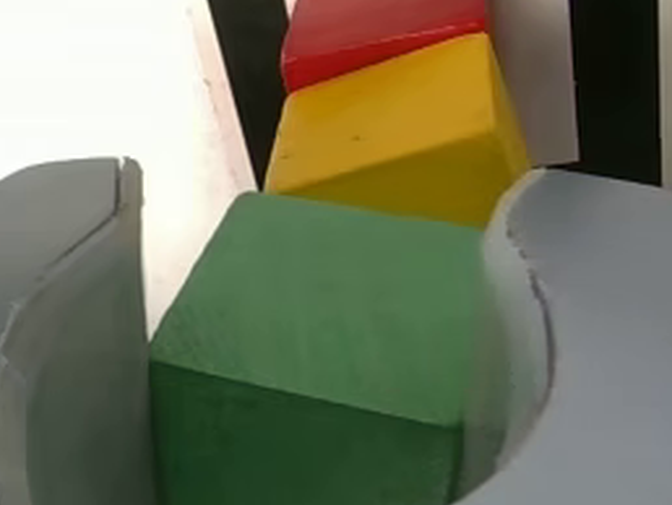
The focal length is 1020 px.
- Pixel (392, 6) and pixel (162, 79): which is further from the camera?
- Pixel (162, 79).
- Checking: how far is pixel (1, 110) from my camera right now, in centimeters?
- 26.1 cm.
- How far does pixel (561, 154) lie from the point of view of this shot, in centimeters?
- 26.0 cm.
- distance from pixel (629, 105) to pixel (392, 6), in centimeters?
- 6.9 cm.
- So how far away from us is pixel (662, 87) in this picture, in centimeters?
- 24.9 cm.
